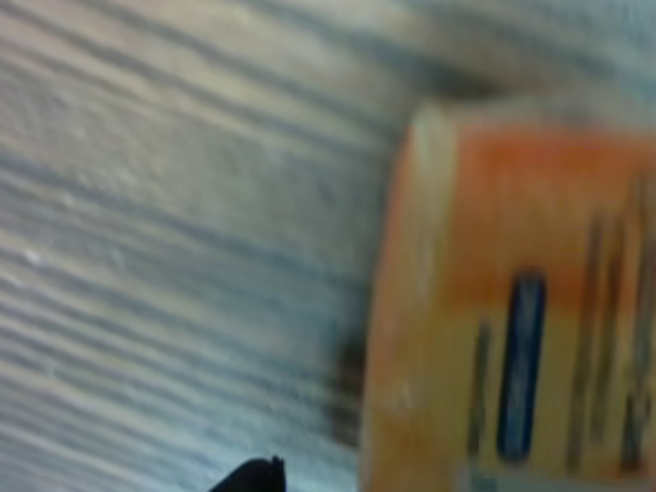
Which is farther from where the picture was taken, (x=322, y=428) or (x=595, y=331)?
(x=322, y=428)

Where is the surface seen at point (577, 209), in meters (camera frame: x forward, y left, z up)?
(0.075, -0.027, 0.004)

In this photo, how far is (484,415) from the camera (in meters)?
0.078

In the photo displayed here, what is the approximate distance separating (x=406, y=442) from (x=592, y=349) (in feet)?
0.078

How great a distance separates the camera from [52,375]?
12.3 centimetres

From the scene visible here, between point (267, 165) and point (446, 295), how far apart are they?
0.041m

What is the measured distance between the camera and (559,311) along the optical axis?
0.248ft

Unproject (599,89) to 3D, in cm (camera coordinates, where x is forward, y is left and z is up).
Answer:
(9.6, -3.8, 2.2)

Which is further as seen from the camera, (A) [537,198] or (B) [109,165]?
(B) [109,165]

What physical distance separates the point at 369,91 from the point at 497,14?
0.021 metres

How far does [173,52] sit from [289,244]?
32mm

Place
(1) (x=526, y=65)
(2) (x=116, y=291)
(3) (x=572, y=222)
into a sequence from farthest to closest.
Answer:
(2) (x=116, y=291) → (1) (x=526, y=65) → (3) (x=572, y=222)

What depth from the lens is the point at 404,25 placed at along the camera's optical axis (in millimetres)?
101

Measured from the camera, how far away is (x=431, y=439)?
81 millimetres

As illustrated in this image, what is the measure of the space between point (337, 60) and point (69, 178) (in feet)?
0.146

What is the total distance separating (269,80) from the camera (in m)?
0.107

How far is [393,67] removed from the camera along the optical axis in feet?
0.336

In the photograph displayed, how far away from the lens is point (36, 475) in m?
0.127

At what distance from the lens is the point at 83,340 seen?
12.1cm

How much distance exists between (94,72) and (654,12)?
0.081 meters

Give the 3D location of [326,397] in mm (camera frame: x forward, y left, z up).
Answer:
(113, 0, -23)

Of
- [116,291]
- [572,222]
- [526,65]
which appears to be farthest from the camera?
[116,291]

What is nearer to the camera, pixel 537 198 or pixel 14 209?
pixel 537 198
